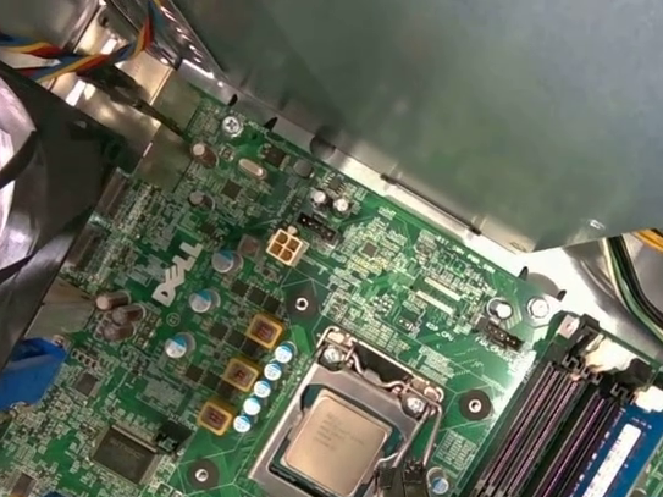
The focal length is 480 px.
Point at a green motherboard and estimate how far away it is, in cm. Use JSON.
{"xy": [166, 368], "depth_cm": 18.1}
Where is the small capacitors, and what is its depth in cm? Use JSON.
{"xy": [270, 369], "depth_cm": 17.4}
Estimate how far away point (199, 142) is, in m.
0.169
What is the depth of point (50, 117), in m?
0.105
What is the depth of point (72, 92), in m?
0.145
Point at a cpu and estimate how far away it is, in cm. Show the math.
Position in the image: (337, 446)
Edge pixels: (314, 482), (357, 407)
Apparent size = √((357 - 314)² + (482 - 407)²) = 86 px
Actual size ≈ 3.3 cm
Depth = focal length × actual size / apparent size = 480 × 3.3 / 86 = 18.4 cm
